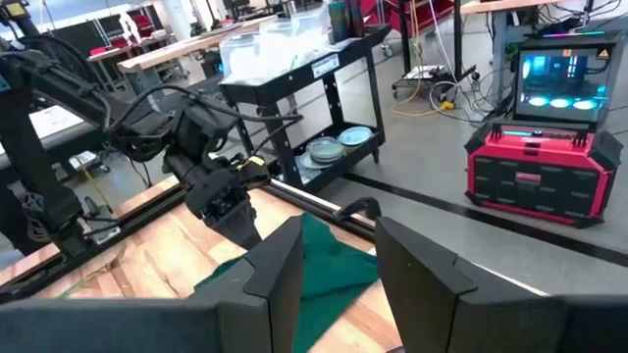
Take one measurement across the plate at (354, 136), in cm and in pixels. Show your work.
Actual span: about 20.3 cm
Edges: (340, 136), (370, 136)
Span in the image = 370 - 340 = 30 px
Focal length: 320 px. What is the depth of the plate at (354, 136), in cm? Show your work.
Distance from the camera = focal length * actual span / span in the image = 320 * 20.3 / 30 = 216.5 cm
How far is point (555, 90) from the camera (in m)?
2.04
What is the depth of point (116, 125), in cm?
41.7
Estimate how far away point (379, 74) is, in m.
3.98
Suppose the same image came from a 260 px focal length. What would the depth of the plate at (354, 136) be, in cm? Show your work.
Distance from the camera = focal length * actual span / span in the image = 260 * 20.3 / 30 = 175.9 cm
